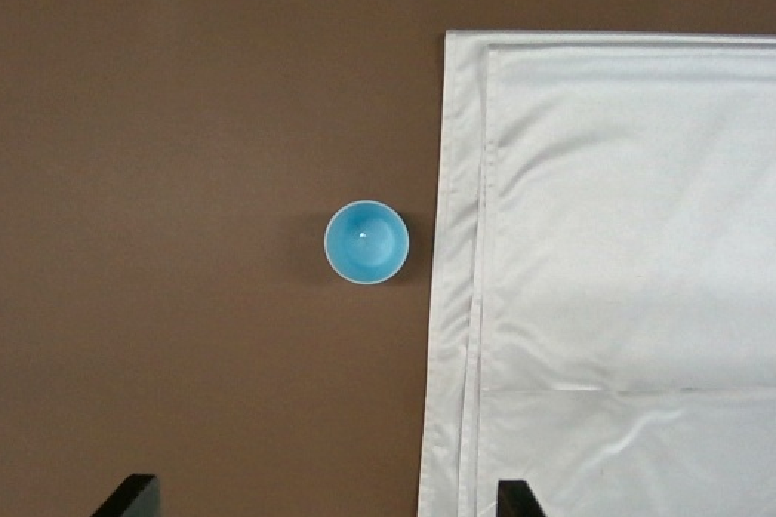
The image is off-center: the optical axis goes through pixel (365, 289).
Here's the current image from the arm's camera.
Question: Give the 3D coordinates of the blue cup relative to the camera origin, in cm, with the axis convention x forward, y left, z up.
Answer: (59.7, 0.0, 5.7)

